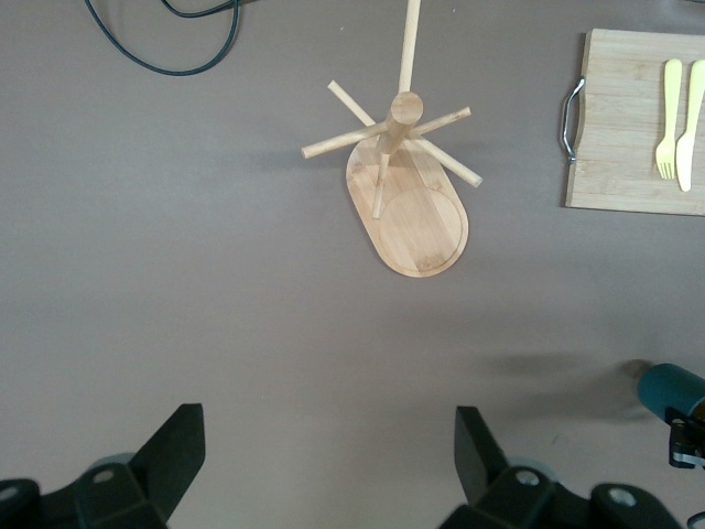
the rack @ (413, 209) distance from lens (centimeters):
60.8
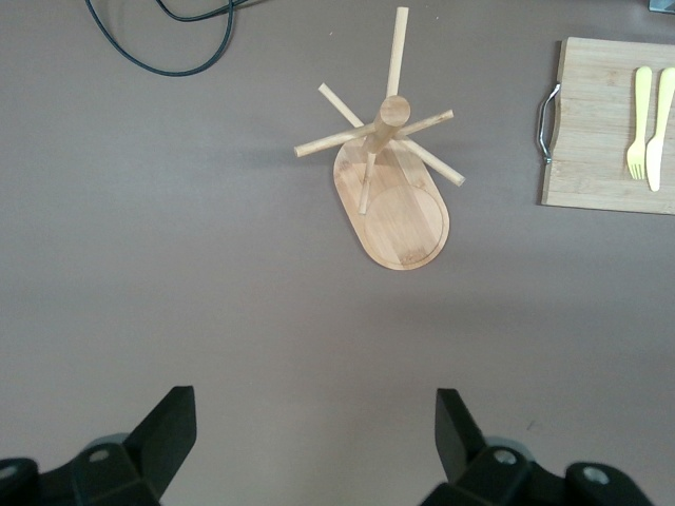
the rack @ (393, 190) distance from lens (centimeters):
60.9
